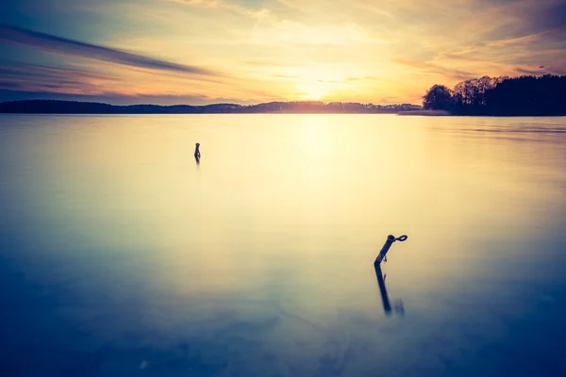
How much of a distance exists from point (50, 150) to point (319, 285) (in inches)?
1947

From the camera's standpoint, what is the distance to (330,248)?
14.1 meters

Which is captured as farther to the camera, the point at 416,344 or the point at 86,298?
the point at 86,298

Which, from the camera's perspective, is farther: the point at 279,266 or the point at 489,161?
the point at 489,161

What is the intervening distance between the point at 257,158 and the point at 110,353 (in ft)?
128

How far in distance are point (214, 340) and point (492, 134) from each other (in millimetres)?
78996

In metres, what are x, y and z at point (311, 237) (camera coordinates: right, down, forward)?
(1.18, 2.03, 15.39)

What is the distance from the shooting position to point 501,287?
34.4 feet

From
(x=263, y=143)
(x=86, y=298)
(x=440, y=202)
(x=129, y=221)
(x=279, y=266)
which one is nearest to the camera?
(x=86, y=298)

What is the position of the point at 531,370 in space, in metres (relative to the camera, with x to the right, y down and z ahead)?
(4.74, 3.48, 7.16)

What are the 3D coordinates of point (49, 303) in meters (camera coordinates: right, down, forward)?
(-6.03, 2.96, 9.68)

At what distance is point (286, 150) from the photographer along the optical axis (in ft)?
192

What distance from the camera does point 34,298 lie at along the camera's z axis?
990cm

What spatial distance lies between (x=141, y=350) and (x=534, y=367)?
7.78m

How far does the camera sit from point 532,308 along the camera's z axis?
934cm

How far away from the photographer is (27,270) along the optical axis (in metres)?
11.8

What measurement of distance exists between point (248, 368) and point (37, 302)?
6.19 metres

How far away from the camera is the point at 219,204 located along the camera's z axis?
21703mm

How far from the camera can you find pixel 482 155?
4388 centimetres

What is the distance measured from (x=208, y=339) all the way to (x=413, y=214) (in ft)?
45.5

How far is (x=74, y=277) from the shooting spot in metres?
11.2

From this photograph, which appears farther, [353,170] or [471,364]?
[353,170]

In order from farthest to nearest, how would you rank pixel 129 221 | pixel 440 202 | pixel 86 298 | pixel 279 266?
pixel 440 202 > pixel 129 221 > pixel 279 266 > pixel 86 298
